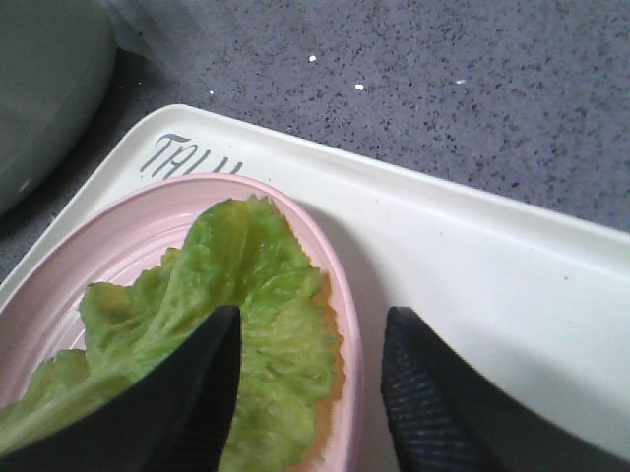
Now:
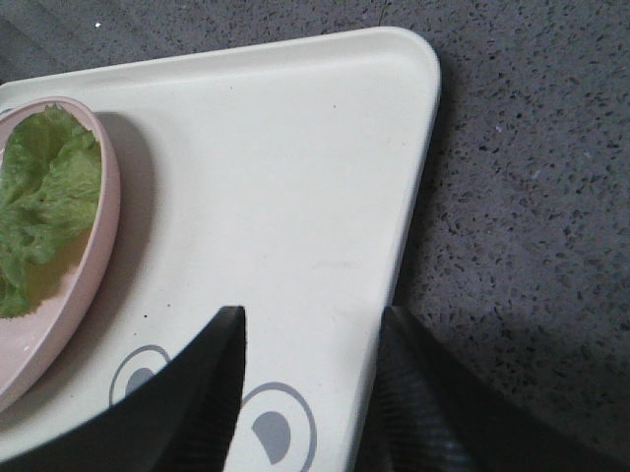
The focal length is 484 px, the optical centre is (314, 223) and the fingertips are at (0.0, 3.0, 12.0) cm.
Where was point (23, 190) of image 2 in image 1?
[196, 315]
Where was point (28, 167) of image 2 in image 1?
[209, 281]
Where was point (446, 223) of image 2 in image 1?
out of view
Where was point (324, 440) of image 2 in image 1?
out of view
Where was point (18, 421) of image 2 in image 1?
out of view
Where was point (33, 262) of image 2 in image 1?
out of view
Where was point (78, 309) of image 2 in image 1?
out of view
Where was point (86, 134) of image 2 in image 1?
[310, 272]
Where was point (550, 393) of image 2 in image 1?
out of view
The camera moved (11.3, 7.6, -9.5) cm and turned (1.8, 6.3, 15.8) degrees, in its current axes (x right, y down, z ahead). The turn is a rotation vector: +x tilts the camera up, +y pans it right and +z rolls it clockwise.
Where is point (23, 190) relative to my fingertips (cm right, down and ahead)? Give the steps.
Match in image 1: (196, 315)
Lens distortion: small
Corrected for the turn = (196, 315) rotated by (-1.8, -6.3, -15.8) degrees = (171, 371)
Shift in y = 371 - 190 = 181 px
Pixels from centre = 371 - 223 = 148 px
Depth = (focal length * move down - pixels from centre * move ahead) / shift = (484 * 7.6 - 148 * (-9.5)) / 181 = (3678.4 - (-1406)) / 181 = 5084.4 / 181 = 28.1 cm
Right of the camera = (x - centre x) * depth / focal length = (23 - 314) * 28.1 / 484 = -16.9 cm
Down from the camera = (y - centre y) * depth / focal length = (190 - 223) * 28.1 / 484 = -1.9 cm
Offset = (right, down, depth) - fingertips = (-16.9, -1.9, 28.1) - (0.0, 3.0, 12.0) = (-16.9, -4.9, 16.1) cm
Between the fingers? no
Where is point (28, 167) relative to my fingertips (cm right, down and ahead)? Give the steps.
Match in image 1: (209, 281)
Lens distortion: small
Corrected for the turn = (209, 281) rotated by (-1.8, -6.3, -15.8) degrees = (175, 333)
Shift in y = 333 - 167 = 166 px
Pixels from centre = 333 - 223 = 110 px
Depth = (focal length * move down - pixels from centre * move ahead) / shift = (484 * 7.6 - 110 * (-9.5)) / 166 = (3678.4 - (-1045)) / 166 = 4723.4 / 166 = 28.5 cm
Right of the camera = (x - centre x) * depth / focal length = (28 - 314) * 28.5 / 484 = -16.8 cm
Down from the camera = (y - centre y) * depth / focal length = (167 - 223) * 28.5 / 484 = -3.3 cm
Offset = (right, down, depth) - fingertips = (-16.8, -3.3, 28.5) - (0.0, 3.0, 12.0) = (-16.8, -6.3, 16.5) cm
Between the fingers? no
